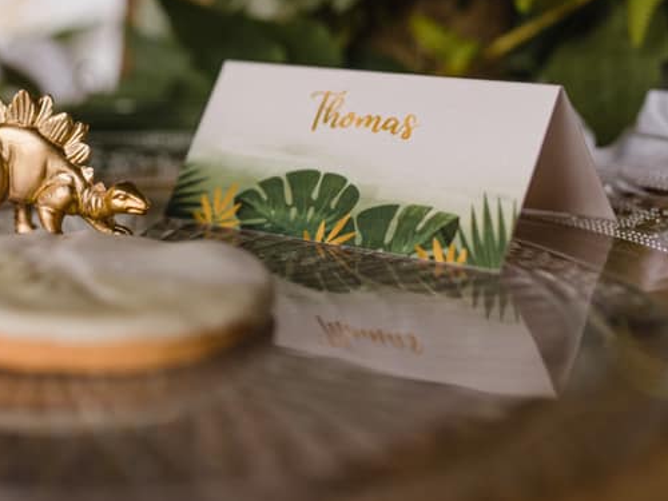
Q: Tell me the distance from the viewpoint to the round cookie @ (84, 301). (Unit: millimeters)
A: Roughly 299 millimeters
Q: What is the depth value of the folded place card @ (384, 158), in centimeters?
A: Roughly 35.5 centimeters
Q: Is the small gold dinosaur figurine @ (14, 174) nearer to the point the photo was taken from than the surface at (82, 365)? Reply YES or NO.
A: NO
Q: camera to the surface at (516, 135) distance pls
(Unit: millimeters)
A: Roughly 342 millimeters
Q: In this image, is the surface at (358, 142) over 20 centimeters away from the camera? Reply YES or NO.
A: YES
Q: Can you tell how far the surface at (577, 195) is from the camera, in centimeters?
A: Roughly 35.8 centimeters
